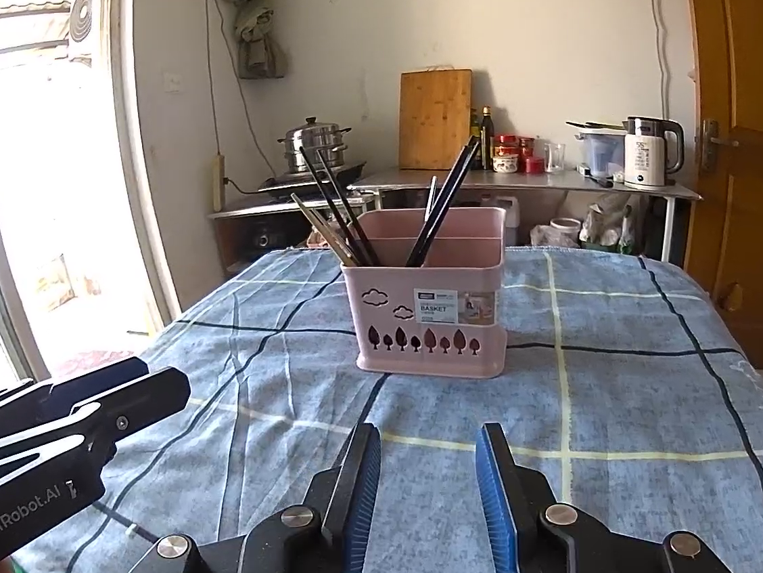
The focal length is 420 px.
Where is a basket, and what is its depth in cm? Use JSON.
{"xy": [429, 319], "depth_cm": 38.1}
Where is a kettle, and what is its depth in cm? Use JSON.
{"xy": [647, 169], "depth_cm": 111.8}
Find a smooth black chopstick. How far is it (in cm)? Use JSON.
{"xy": [425, 245], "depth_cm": 35.4}
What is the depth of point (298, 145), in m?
1.472
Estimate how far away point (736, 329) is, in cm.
136.6
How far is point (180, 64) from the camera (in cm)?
117.6
